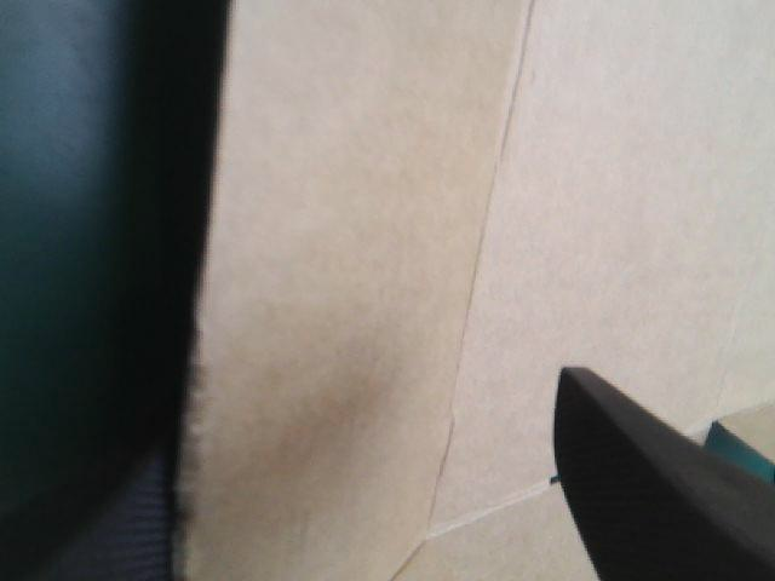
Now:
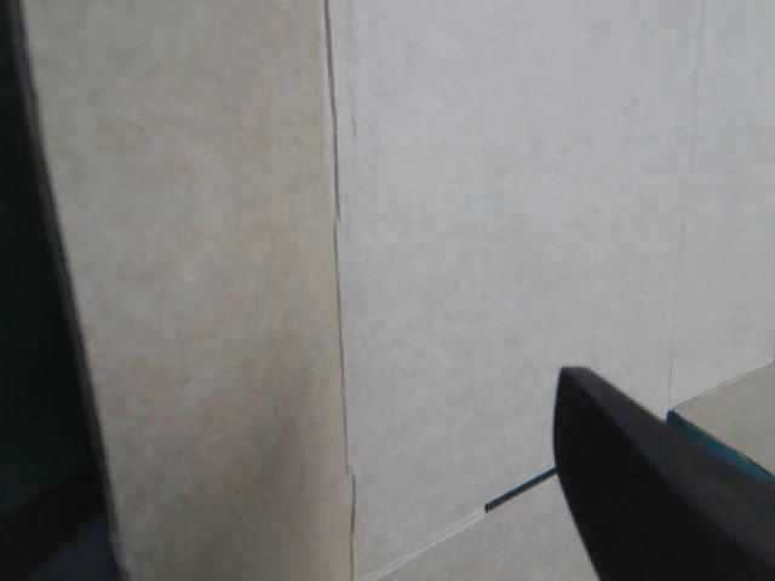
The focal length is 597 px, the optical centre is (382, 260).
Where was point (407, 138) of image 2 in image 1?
[566, 101]
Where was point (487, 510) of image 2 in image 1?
[551, 483]
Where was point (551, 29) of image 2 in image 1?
[701, 25]
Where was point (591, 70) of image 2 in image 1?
[724, 73]
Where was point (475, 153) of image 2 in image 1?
[617, 129]
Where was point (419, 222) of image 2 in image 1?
[558, 186]
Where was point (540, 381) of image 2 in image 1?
[619, 367]
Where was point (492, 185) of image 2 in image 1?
[623, 165]
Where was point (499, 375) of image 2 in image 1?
[588, 353]
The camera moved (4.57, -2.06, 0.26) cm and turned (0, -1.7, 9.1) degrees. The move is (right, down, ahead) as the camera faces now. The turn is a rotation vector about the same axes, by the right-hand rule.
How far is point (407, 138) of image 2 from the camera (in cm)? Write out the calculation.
In image 1: (566, 101)
Lens distortion: small
Corrected for the turn = (566, 101) rotated by (0, 1.7, -9.1) degrees = (558, 71)
Parallax in x = 558 - 407 = 151 px
Pixels from centre = 558 - 382 = 176 px
Depth = (focal length * move right - pixels from centre * move ahead) / parallax = (597 * 4.57 - 176 * 0.26) / 151 = (2728.29 - 45.76) / 151 = 2682.53 / 151 = 17.8 cm
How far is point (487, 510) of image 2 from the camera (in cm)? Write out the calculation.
In image 1: (551, 483)
Lens distortion: small
Corrected for the turn = (551, 483) rotated by (0, 1.7, -9.1) degrees = (604, 454)
Parallax in x = 604 - 487 = 117 px
Pixels from centre = 604 - 382 = 222 px
Depth = (focal length * move right - pixels from centre * move ahead) / parallax = (597 * 4.57 - 222 * 0.26) / 117 = (2728.29 - 57.72) / 117 = 2670.57 / 117 = 22.8 cm
